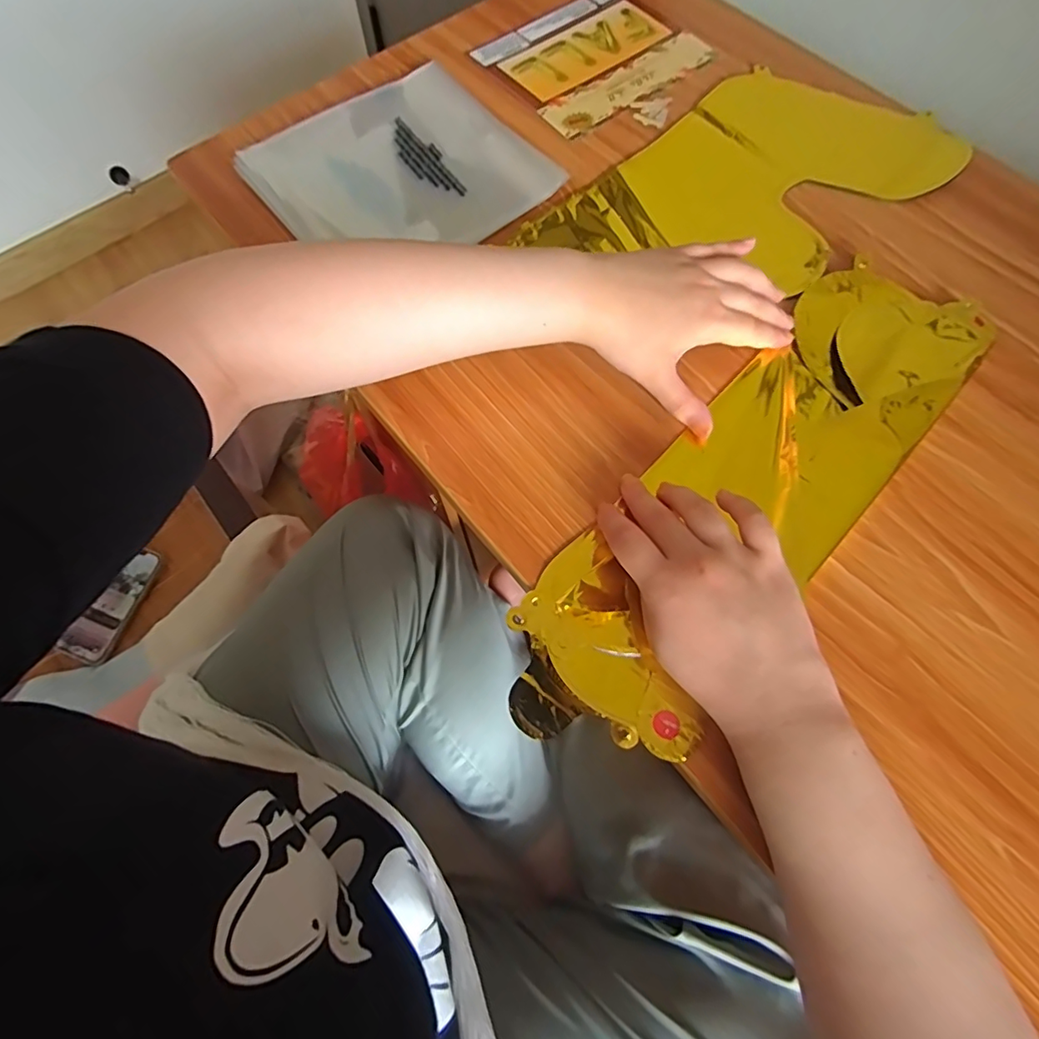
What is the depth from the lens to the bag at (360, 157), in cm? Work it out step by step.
Edges: (235, 155), (565, 181)
Actual size across the line of sight ≈ 28.6 cm
Apparent size = √((565 − 235)² + (181 − 155)²) = 331 px
Focal length ≈ 550 px
Depth = focal length × actual size / apparent size = 550 × 28.6 / 331 = 47.5 cm
